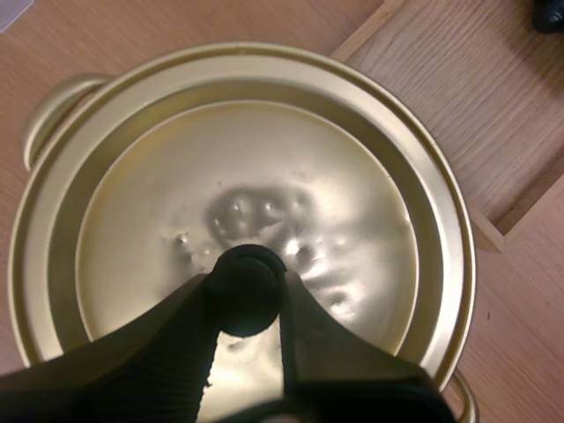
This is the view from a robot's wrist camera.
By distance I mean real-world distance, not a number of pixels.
The estimated distance from point [233, 151] to point [95, 24] is 14 cm.
From the camera's viewpoint, the farther of point [539, 178] and the gold lid at [265, 176] is point [539, 178].
The distance between the lens and point [233, 151] is 14 cm.
Looking through the camera, point [494, 33] is about 22 cm away.
